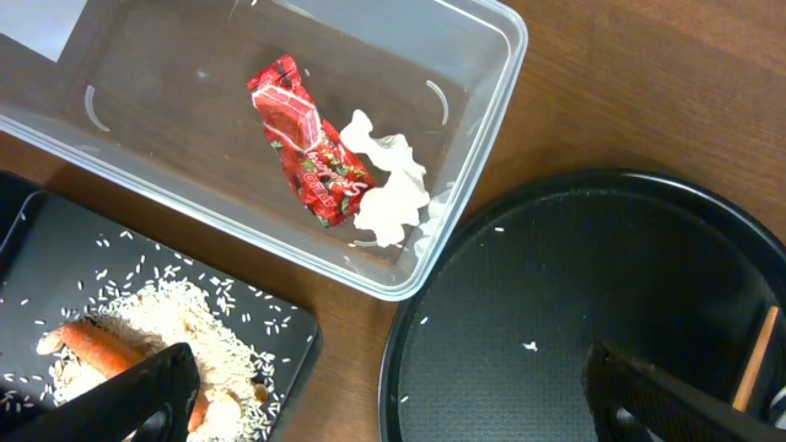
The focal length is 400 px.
> Distance between end-effector fingertips and the carrot (inches)? Round it.
12 in.
> How far left or right of the fingertips is the shallow black tray seen at (629, 263) (inches)? Round it.
Right 8 in.
> Give the horizontal offset in the image from the fingertips to the red foil wrapper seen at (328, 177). Use inches. Round it.
Left 2 in.
> What's the spacing between the jaw tips and the white tissue seen at (391, 203) (inches)? Round it.
8 in.
